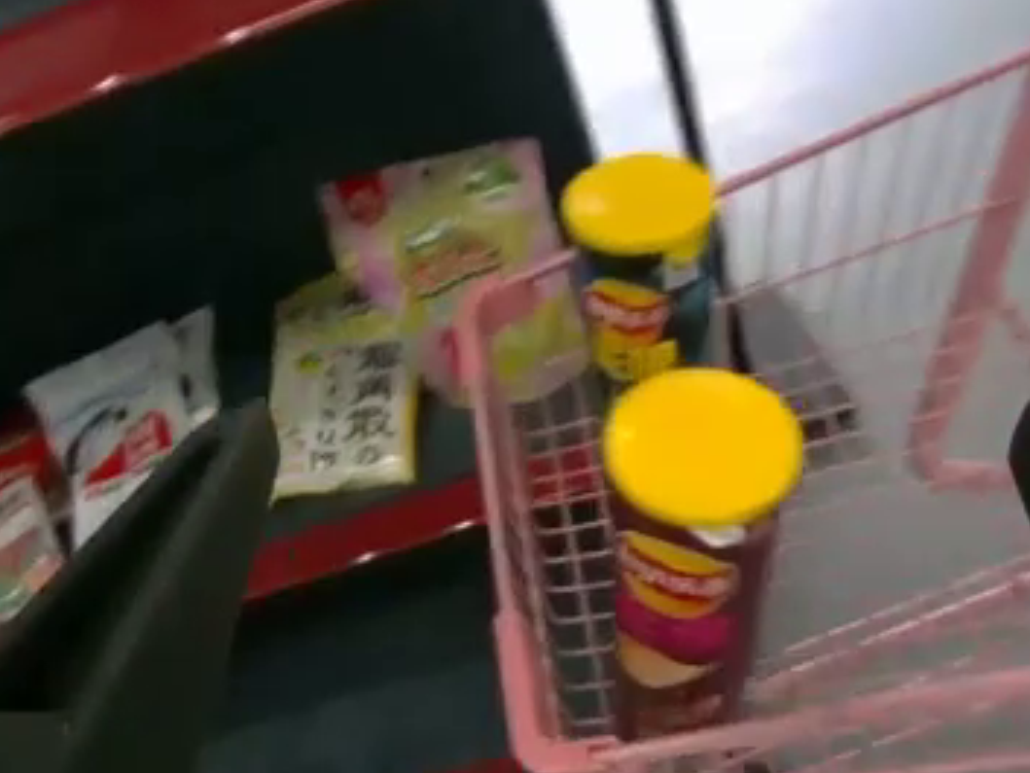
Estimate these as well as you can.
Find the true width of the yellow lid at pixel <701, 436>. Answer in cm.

6.7

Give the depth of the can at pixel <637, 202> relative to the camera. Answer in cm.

43.2

